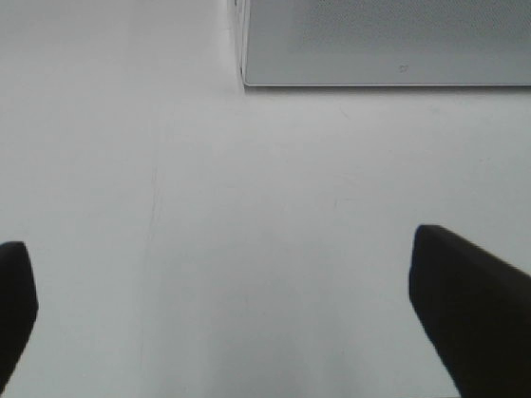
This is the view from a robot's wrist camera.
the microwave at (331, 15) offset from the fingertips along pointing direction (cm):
38.5
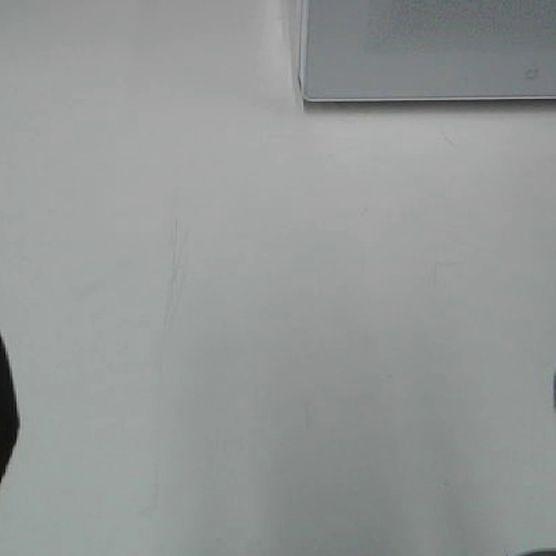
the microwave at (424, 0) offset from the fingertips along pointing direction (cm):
37.9
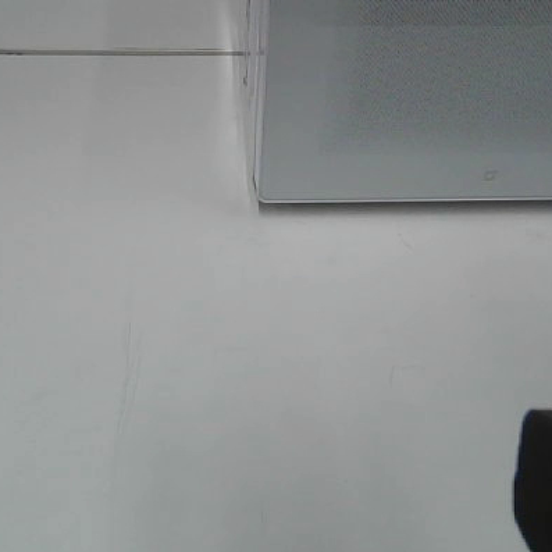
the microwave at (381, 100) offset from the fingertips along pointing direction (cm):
38.7
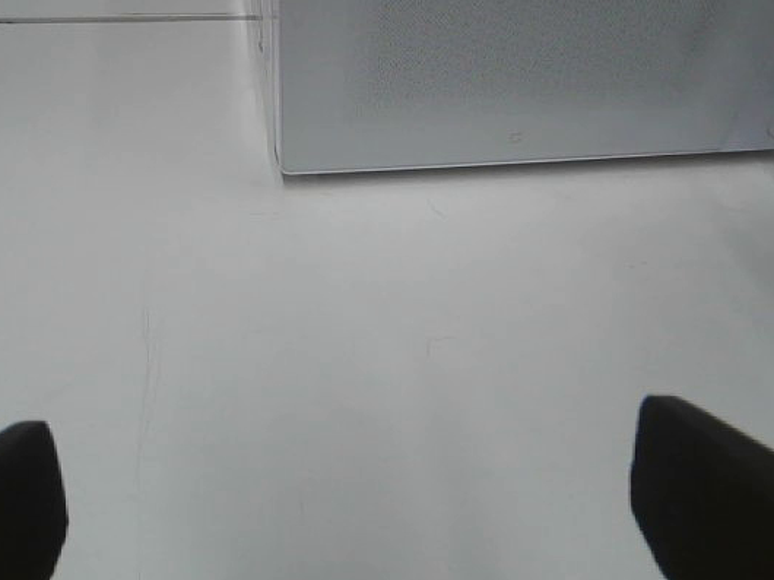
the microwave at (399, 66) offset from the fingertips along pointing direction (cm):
38.8
